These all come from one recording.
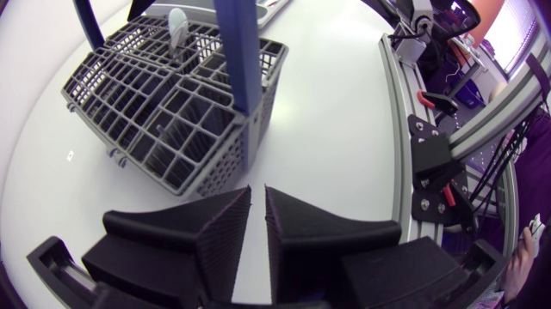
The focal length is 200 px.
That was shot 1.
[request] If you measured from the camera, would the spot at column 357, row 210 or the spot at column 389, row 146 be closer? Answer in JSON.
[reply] {"value": "spot at column 357, row 210"}
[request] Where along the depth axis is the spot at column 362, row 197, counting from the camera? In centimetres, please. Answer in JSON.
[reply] {"value_cm": 22.2}
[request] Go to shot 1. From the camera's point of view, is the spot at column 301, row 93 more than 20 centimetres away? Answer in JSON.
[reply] {"value": true}
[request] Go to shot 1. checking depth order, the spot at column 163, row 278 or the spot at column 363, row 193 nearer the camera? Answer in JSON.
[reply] {"value": "spot at column 163, row 278"}
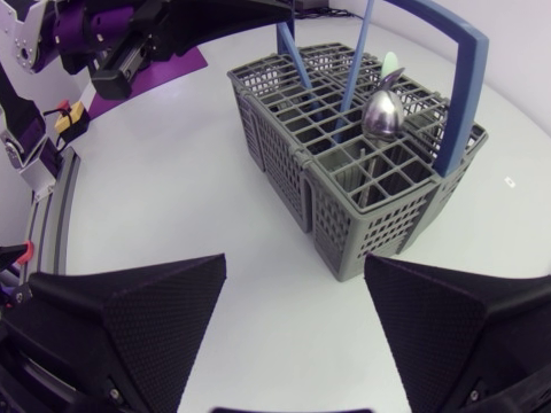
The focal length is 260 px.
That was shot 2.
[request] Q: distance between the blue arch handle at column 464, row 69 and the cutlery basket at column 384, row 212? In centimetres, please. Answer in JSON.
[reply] {"value_cm": 8.7}
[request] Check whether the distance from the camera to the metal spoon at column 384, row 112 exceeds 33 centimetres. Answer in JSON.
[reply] {"value": false}
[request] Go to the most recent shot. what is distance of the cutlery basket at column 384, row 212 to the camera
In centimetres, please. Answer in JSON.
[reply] {"value_cm": 13.1}
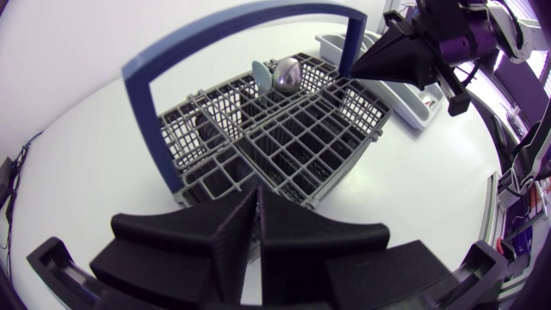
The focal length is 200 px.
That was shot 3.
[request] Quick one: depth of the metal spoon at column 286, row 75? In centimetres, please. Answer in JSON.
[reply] {"value_cm": 18.2}
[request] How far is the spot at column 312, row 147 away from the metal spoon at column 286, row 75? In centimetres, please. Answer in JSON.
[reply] {"value_cm": 7.5}
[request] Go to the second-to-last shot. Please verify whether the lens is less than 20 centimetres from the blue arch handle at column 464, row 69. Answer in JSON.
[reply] {"value": true}
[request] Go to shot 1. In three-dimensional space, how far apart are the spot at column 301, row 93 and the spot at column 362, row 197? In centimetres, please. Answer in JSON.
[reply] {"value_cm": 17.4}
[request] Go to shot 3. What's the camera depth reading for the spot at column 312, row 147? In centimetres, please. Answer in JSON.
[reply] {"value_cm": 16.2}
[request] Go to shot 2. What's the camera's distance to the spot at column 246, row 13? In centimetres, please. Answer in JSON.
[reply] {"value_cm": 13.5}
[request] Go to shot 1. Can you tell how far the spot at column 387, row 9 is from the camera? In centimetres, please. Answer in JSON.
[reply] {"value_cm": 71.2}
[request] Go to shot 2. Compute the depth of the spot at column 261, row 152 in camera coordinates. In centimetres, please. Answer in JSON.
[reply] {"value_cm": 27.6}
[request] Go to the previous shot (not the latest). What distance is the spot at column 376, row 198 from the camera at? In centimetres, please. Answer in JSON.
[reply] {"value_cm": 14.3}
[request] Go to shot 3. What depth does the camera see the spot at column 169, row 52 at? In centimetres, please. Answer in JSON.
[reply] {"value_cm": 6.5}
